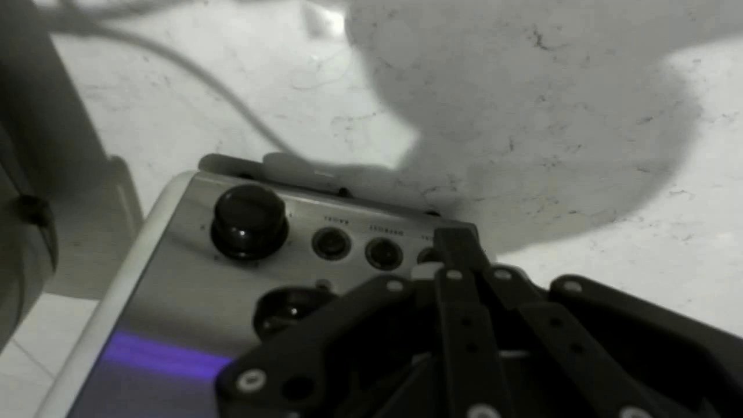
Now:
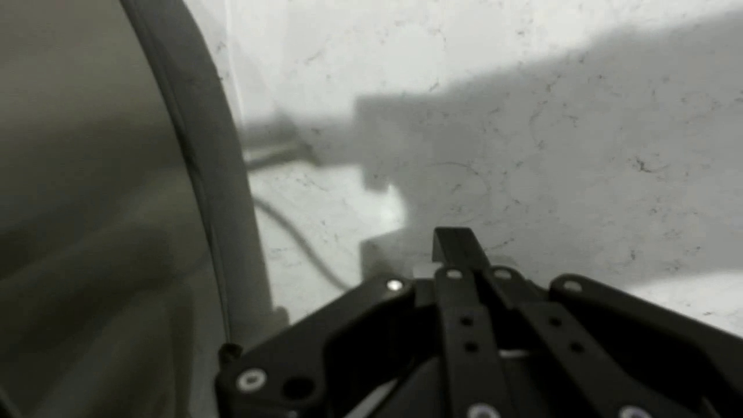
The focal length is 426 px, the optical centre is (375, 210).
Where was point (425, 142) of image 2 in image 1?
out of view
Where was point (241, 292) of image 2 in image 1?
[60, 133]
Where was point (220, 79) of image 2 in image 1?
out of view
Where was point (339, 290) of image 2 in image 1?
[183, 145]
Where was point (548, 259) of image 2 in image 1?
[421, 139]
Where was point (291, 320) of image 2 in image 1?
[132, 173]
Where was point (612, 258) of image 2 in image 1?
[489, 146]
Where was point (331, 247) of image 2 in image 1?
[163, 92]
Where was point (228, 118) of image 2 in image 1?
out of view
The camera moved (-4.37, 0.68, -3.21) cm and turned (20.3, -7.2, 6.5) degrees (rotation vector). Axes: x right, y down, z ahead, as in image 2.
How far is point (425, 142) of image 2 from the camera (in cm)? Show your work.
Same point in image 1: out of view, so can't triangulate
Depth by eye ≈ 19.1 cm
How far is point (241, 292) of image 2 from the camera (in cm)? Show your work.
Same point in image 1: (60, 133)
Lens distortion: small
With the camera's turn undone = (60, 133) rotated by (-20.3, 7.2, -6.5) degrees = (135, 317)
Disparity in x = 135 − 241 = -106 px
Pixels from centre = 135 − 375 = -240 px
Depth = (focal length × move right − pixels from centre × move ahead) ÷ disparity = (426 × (-4.37) − (-240) × (-3.21)) ÷ (-106) = (-1861.62 − 770.4) ÷ (-106) = -2632.02 ÷ (-106) = 24.8 cm
